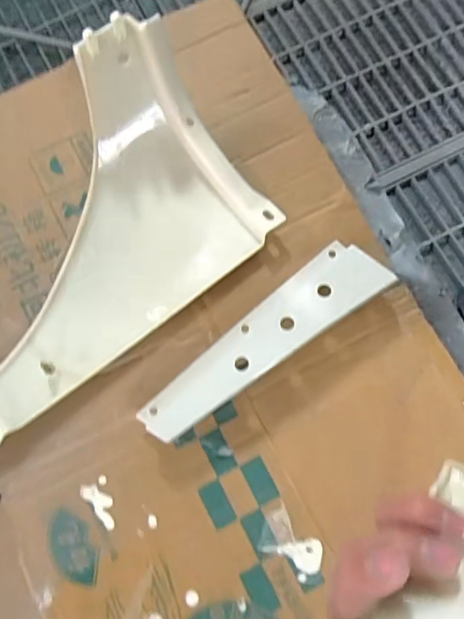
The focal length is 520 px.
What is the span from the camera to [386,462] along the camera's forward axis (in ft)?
1.488

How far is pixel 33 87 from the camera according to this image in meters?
0.521

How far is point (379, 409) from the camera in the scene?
464mm

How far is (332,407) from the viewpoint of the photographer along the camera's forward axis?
18.33 inches

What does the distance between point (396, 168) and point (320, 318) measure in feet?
2.816

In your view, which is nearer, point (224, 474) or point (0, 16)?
point (224, 474)

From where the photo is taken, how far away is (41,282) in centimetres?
48.0

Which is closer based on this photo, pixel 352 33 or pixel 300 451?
pixel 300 451

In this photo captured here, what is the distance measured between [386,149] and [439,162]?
0.123 metres

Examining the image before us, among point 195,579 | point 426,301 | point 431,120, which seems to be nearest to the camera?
point 195,579

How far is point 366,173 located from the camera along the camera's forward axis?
0.509m

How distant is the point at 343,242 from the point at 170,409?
22.1 centimetres

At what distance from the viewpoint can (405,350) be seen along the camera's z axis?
1.540 ft

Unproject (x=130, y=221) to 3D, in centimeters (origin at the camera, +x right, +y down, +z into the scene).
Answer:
(-9.5, -8.2, 48.5)

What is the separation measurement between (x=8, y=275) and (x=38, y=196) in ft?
0.263

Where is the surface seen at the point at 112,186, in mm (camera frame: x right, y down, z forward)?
(-110, -113, 479)

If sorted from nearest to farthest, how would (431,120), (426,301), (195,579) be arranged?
(195,579), (426,301), (431,120)

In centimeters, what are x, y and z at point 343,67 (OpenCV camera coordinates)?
(26.6, -57.4, 123.2)

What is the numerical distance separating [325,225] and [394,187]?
0.748 meters

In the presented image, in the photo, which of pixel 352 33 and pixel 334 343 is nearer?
pixel 334 343

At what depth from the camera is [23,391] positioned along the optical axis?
0.442 meters

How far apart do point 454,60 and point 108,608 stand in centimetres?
133.5

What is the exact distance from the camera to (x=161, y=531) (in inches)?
17.29
